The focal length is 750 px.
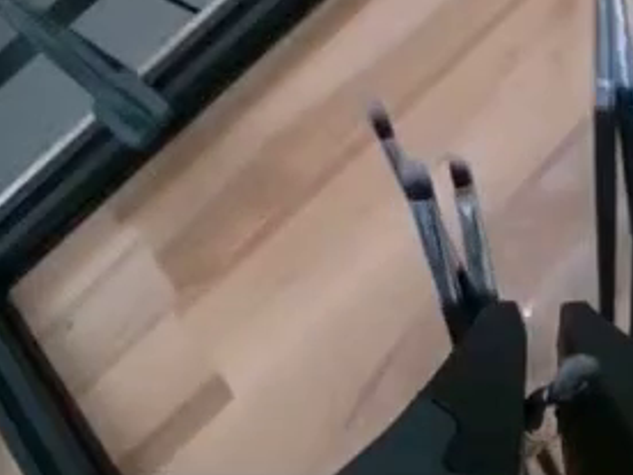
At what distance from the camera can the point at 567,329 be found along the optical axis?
0.09m

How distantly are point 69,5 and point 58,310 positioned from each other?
4.677 ft

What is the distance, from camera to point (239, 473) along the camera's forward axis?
0.962 feet

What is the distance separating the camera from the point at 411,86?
302 mm

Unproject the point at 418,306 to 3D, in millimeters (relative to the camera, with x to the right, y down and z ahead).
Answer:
(39, 26, 281)

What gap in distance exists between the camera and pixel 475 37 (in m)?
0.30

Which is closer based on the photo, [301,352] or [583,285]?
[583,285]

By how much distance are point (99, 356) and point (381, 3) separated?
0.617 feet

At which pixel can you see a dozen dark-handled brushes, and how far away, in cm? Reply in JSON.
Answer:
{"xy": [629, 95], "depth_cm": 17.6}

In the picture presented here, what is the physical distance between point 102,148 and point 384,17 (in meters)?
0.13

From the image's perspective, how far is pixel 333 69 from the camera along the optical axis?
1.044 feet

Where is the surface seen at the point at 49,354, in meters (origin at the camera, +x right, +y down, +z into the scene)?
(-0.108, 0.048, 0.340)

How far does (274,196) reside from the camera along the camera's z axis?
1.036ft

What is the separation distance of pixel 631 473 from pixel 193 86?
28.8 centimetres

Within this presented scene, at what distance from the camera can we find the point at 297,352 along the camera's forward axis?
0.971ft

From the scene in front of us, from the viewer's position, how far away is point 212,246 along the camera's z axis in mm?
322

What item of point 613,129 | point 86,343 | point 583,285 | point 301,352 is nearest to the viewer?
point 613,129

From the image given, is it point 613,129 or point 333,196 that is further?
point 333,196
